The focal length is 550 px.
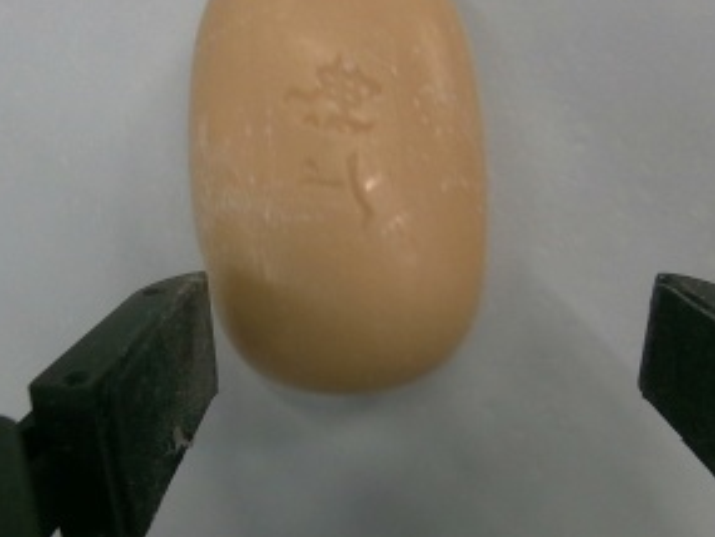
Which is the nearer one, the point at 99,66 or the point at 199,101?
the point at 199,101

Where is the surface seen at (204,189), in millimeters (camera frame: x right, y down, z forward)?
(-28, -14, 101)

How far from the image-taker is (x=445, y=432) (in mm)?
121

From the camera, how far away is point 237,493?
0.12 meters

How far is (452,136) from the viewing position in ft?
0.32

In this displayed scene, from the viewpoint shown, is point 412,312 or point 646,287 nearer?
point 412,312

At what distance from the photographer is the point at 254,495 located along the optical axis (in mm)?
123

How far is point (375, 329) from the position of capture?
3.87 inches

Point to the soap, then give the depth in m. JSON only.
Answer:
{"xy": [339, 186], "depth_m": 0.096}

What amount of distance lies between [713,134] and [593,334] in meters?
0.05

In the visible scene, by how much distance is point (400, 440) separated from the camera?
0.12 metres

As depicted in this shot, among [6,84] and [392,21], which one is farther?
[6,84]

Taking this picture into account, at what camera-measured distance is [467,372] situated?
4.78 inches

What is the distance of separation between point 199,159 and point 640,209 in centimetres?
9.5

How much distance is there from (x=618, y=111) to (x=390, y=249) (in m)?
0.07

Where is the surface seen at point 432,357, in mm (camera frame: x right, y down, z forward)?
(14, 17, 104)

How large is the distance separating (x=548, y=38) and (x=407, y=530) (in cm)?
11.6

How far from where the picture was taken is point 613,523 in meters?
0.12
